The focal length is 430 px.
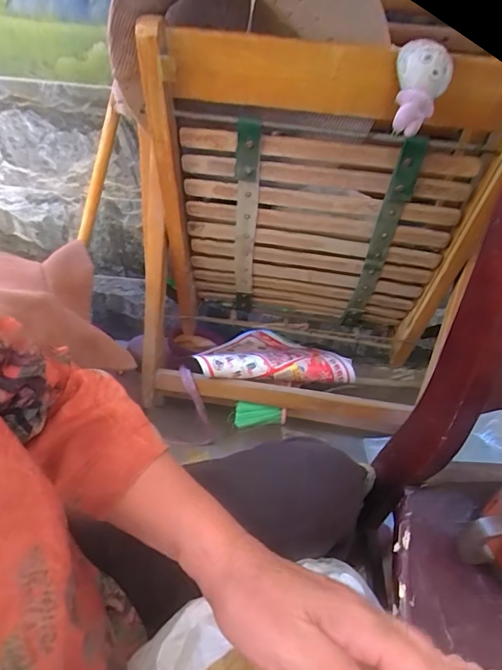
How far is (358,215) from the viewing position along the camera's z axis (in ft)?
2.180

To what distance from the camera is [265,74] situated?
1.701ft

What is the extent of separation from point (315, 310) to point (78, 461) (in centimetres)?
64.2

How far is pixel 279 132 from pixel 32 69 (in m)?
0.445

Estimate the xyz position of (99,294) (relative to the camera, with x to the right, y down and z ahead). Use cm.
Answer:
(-36.0, -9.7, 101.2)

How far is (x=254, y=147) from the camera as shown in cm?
58.9

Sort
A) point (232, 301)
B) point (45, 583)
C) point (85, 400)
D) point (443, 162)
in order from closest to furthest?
1. point (45, 583)
2. point (85, 400)
3. point (443, 162)
4. point (232, 301)

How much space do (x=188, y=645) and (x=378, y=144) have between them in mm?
613

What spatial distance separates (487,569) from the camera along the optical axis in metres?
0.374

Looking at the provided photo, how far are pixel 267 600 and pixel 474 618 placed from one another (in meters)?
0.237

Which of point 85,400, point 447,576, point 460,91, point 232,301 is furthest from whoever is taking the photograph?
point 232,301

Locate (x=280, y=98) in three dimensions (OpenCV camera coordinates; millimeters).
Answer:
(40, -318, 576)

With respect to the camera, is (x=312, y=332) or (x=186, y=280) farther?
(x=312, y=332)

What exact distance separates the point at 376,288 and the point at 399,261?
7.3 cm

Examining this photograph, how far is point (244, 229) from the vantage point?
2.270 feet

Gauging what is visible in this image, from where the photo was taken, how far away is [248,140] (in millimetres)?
582

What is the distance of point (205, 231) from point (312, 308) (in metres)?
0.270

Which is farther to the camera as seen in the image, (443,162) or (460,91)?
(443,162)

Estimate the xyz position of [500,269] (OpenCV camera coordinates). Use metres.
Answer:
(0.166, -0.043, 0.283)

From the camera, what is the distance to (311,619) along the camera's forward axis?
0.218m

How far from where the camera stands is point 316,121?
0.569 meters

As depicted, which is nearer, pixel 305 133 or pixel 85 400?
pixel 85 400

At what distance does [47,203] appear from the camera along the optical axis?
2.838ft
